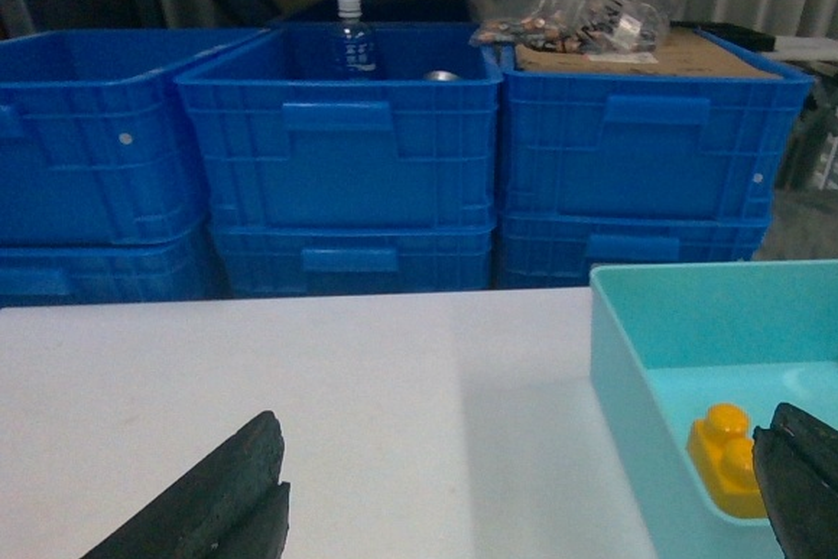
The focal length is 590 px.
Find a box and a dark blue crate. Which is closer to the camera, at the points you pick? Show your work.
Box: at (733, 353), depth ≈ 50.1 cm
Dark blue crate: at (598, 146), depth ≈ 62.4 cm
Depths: 50.1 < 62.4
Closer to the camera: box
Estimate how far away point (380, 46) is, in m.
0.897
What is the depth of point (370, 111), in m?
0.547
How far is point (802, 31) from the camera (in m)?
2.051
